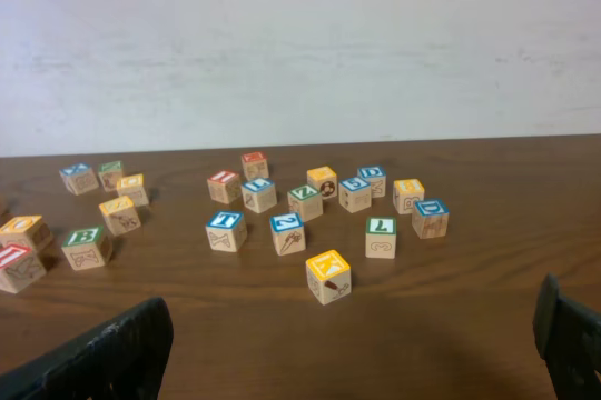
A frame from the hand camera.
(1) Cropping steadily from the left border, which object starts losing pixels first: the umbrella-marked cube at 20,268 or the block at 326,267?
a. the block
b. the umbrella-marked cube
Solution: b
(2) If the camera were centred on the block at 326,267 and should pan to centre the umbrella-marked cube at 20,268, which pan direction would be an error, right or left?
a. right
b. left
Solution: a
